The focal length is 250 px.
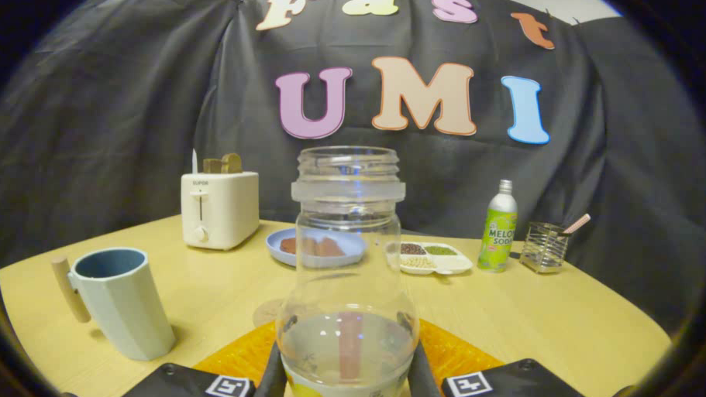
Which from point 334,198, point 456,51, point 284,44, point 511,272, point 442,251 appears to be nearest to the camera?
point 334,198

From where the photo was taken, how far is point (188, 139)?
0.906 metres

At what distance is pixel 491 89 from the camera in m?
0.726

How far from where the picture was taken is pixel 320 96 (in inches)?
33.95

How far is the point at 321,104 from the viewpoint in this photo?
86.4cm

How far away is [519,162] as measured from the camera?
28.59 inches

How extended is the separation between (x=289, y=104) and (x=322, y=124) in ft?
0.564

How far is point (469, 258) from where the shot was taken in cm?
50.5

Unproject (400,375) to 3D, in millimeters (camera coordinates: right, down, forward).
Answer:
(20, 85, 80)

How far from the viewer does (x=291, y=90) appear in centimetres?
88.4

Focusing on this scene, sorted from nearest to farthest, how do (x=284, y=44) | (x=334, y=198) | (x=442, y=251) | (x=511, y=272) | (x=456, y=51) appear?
(x=334, y=198), (x=511, y=272), (x=442, y=251), (x=456, y=51), (x=284, y=44)

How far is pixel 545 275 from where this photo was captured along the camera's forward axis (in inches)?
15.15

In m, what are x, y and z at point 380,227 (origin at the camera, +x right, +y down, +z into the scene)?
(0.010, 0.012, 0.089)

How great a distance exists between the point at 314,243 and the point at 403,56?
37.24 inches

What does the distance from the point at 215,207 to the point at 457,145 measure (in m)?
0.728

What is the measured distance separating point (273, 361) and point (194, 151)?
3.709 ft

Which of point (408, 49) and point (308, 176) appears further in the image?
point (408, 49)

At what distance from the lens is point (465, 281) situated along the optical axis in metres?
0.387

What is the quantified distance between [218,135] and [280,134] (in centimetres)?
31.2

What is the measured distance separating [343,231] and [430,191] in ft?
2.530

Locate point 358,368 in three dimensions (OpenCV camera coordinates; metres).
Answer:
(0.002, 0.073, 0.075)

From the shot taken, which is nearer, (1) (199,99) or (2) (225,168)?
(2) (225,168)

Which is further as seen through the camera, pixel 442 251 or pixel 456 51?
pixel 456 51
